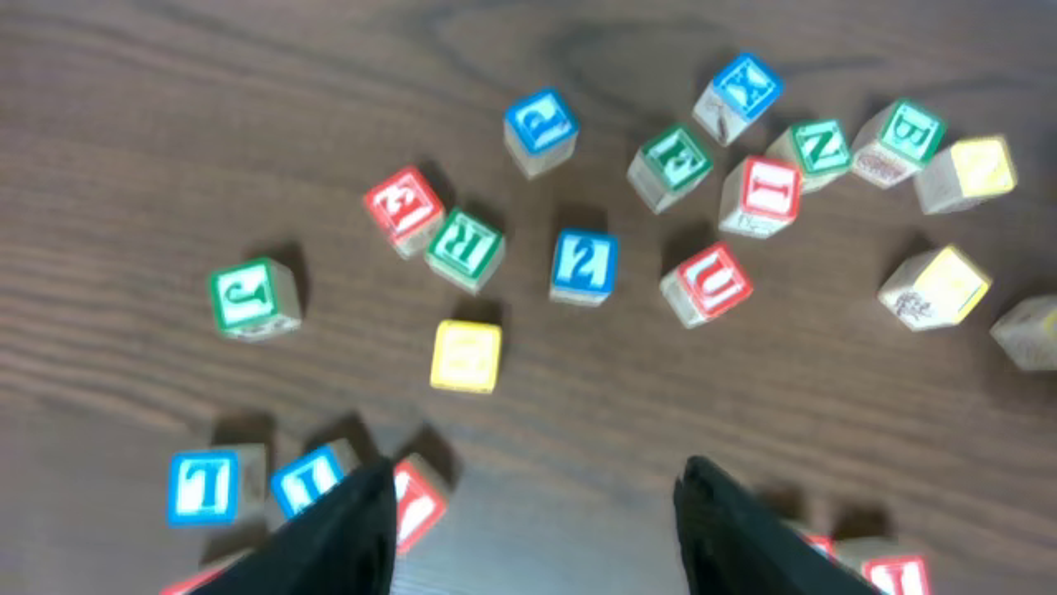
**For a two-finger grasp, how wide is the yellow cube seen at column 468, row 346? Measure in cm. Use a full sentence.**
In reality, the yellow cube seen at column 468, row 346 is 3.0 centimetres wide.

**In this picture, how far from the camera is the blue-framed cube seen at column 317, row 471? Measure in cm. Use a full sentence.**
Relative to the camera, the blue-framed cube seen at column 317, row 471 sits at a depth of 24.5 centimetres.

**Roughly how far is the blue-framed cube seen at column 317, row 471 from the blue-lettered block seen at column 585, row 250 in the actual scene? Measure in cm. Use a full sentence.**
Measured in 3D, the distance from the blue-framed cube seen at column 317, row 471 to the blue-lettered block seen at column 585, row 250 is 16.3 centimetres.

